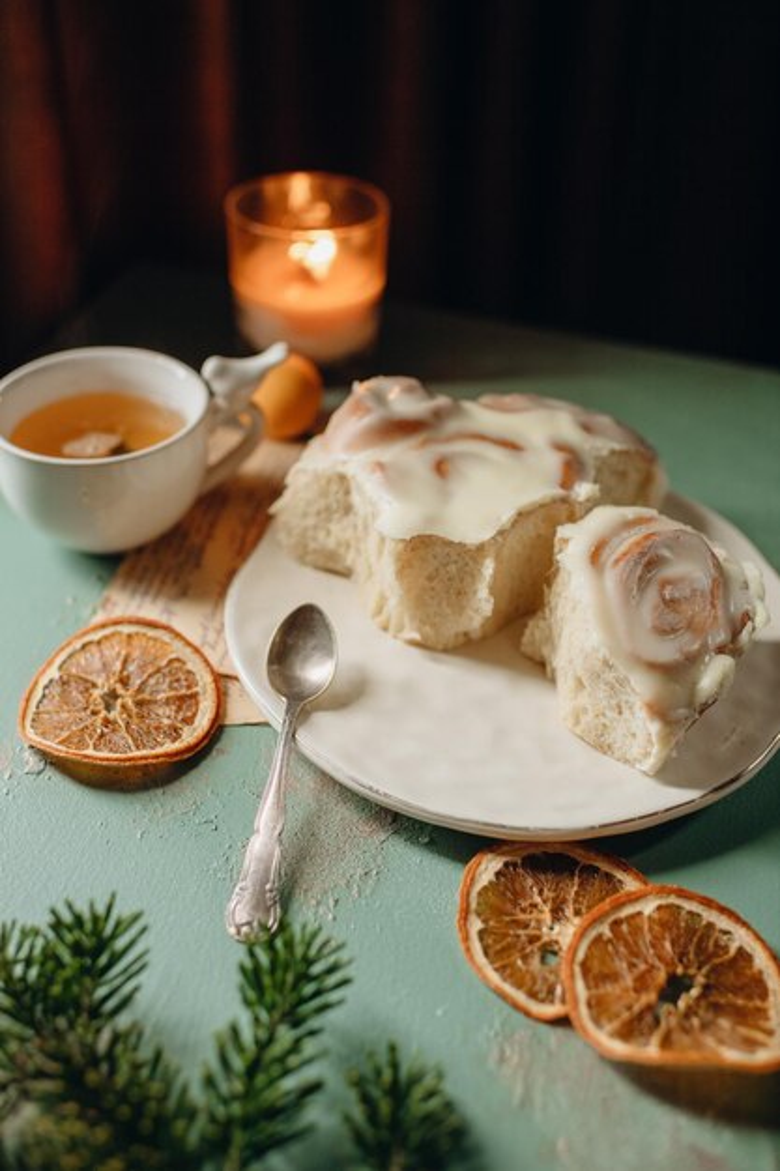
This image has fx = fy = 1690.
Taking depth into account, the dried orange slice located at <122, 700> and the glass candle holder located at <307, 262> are 24.2 centimetres apart.
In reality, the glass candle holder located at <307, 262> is 6.8 centimetres wide.
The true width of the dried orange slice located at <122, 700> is 6.7 centimetres.
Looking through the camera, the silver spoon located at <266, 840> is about 51.7 centimetres away.
